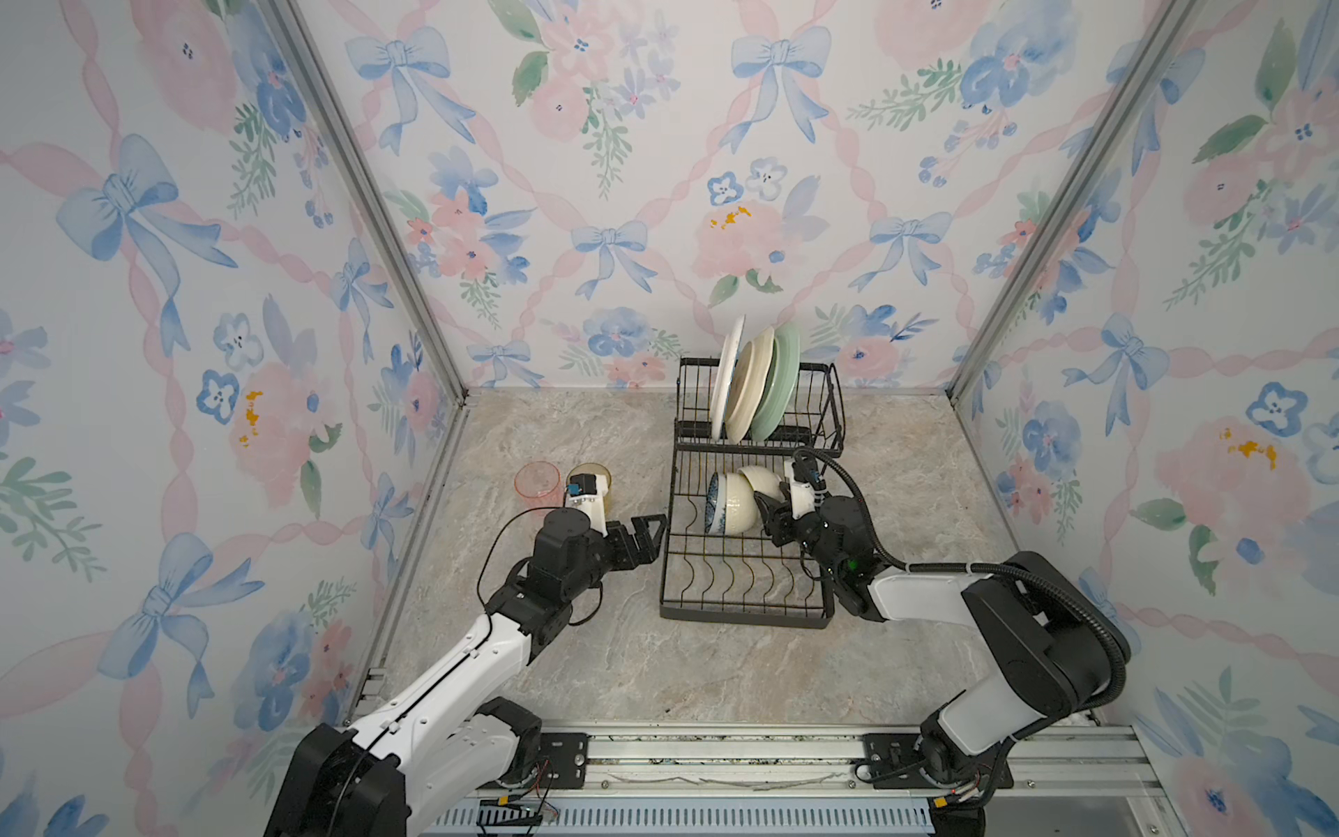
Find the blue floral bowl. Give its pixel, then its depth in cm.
(715, 513), 90.6 cm
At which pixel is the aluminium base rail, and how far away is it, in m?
(1073, 760), 0.773 m
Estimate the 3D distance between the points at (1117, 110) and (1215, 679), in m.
0.811
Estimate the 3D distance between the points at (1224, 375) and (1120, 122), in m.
0.427
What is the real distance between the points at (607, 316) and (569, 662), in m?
0.682
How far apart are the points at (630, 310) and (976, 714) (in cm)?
89.6
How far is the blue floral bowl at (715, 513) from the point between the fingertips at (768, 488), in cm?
10.3
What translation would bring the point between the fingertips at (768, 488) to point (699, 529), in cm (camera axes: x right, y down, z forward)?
-11.7, 8.3, 7.3
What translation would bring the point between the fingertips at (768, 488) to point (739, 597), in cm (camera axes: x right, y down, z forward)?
-5.1, 18.8, -1.1
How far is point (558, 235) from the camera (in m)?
0.977
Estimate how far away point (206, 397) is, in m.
0.581
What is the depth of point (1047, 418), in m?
0.978
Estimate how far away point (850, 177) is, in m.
0.900
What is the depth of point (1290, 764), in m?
0.581
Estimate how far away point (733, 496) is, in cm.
90.3
